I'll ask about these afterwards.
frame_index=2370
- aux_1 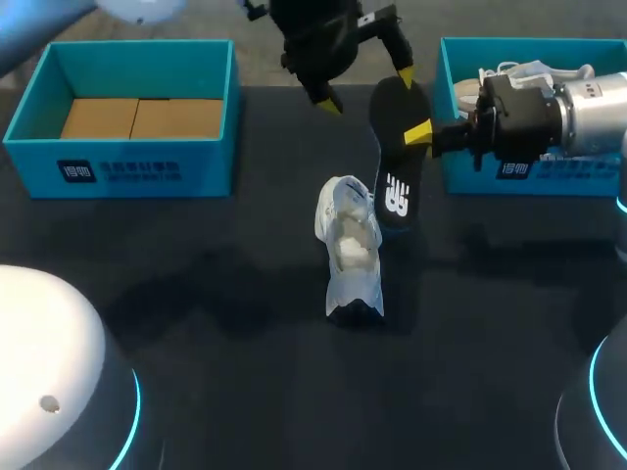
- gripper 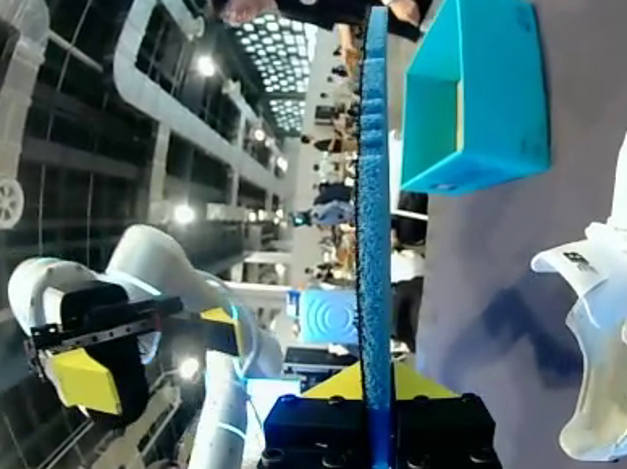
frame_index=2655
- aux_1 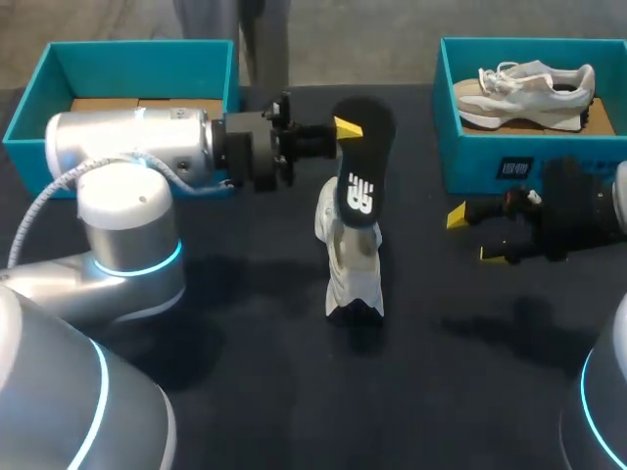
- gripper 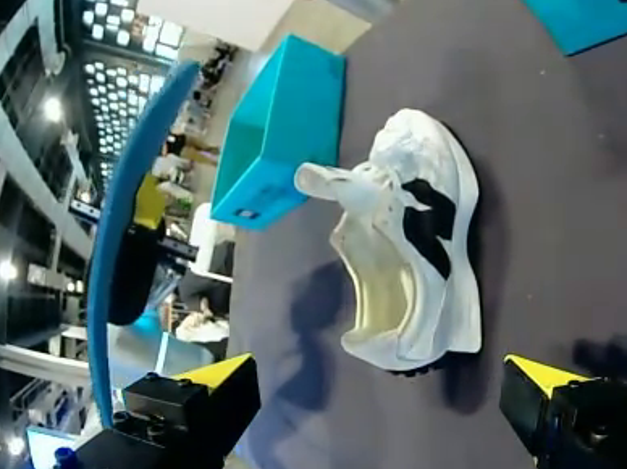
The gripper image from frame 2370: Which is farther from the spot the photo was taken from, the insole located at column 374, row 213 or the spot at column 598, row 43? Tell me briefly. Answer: The spot at column 598, row 43 is farther.
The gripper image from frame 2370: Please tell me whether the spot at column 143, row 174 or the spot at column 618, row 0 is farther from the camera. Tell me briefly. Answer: It would be the spot at column 143, row 174.
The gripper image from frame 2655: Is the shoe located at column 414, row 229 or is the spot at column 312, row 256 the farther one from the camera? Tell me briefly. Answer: Looks like the spot at column 312, row 256.
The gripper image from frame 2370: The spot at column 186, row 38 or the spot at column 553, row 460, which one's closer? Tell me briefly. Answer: Pretty sure it's the spot at column 553, row 460.
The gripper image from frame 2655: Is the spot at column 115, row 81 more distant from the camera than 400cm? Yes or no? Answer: Yes.
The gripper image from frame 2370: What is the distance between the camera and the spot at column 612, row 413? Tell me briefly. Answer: Close to 16.4cm.
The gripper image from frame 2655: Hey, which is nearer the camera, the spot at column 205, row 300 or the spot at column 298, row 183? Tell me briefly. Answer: It looks like the spot at column 298, row 183 is nearer.
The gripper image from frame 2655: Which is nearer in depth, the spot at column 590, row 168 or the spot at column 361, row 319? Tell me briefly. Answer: That's the spot at column 590, row 168.
